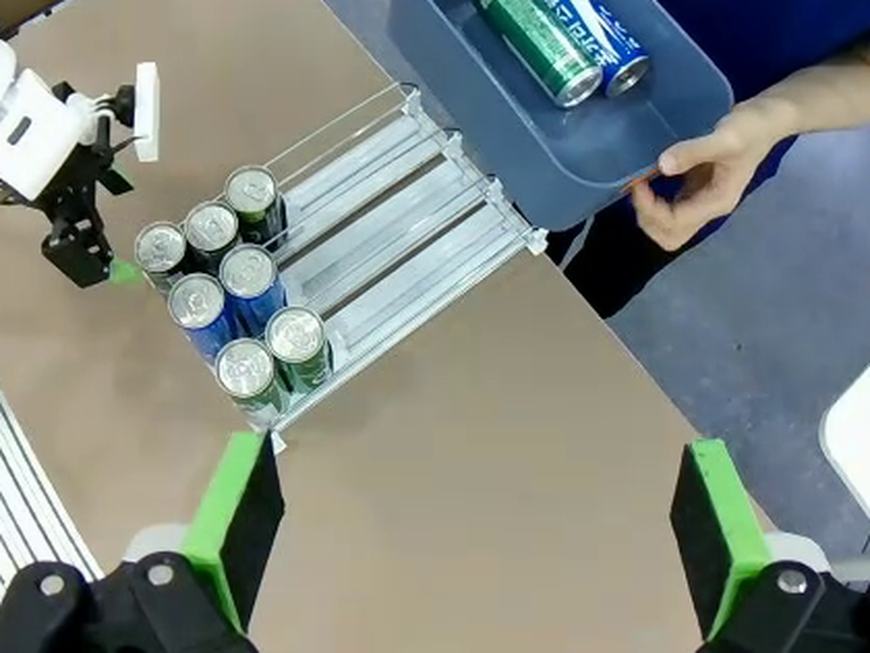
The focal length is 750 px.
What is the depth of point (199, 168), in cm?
89.9
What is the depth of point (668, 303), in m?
1.747
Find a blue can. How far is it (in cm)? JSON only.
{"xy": [251, 280], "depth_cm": 68.0}
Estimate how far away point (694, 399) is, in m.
1.646
